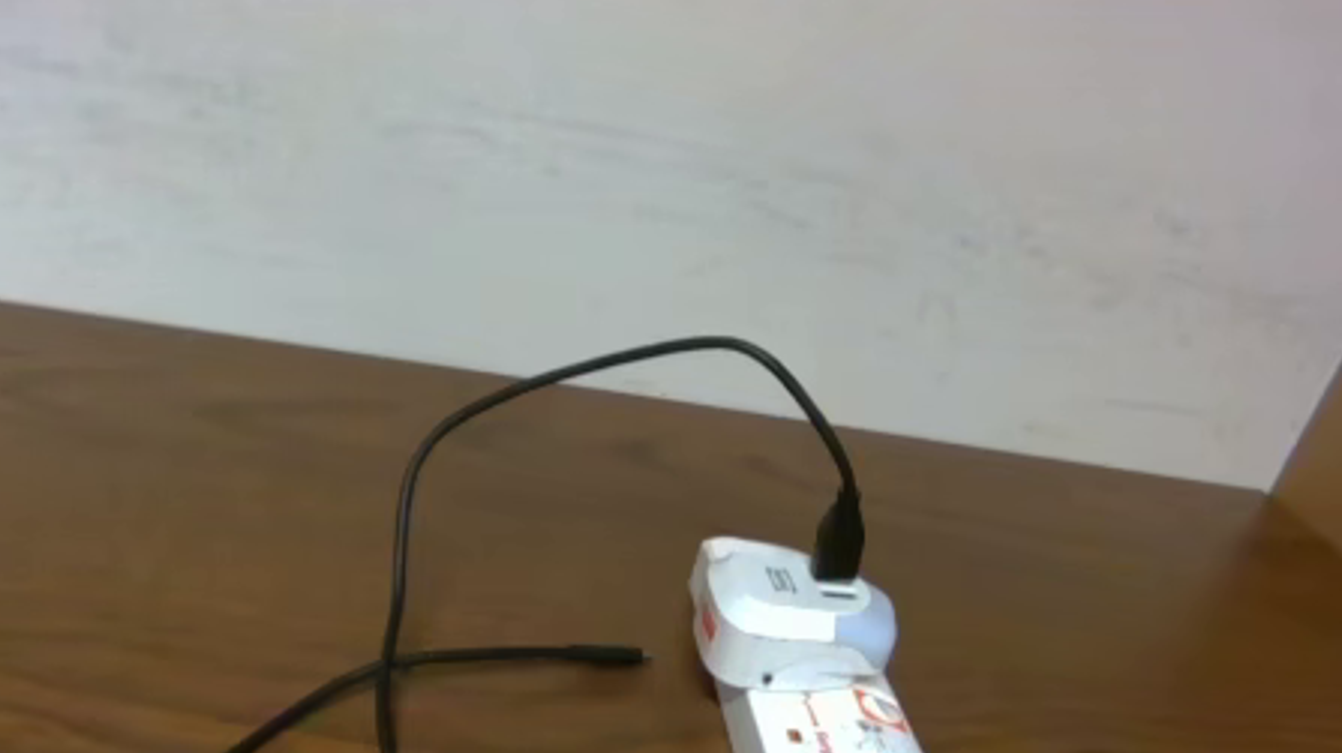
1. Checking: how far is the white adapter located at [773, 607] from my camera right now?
approximately 345 mm
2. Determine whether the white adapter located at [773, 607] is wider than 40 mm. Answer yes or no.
yes
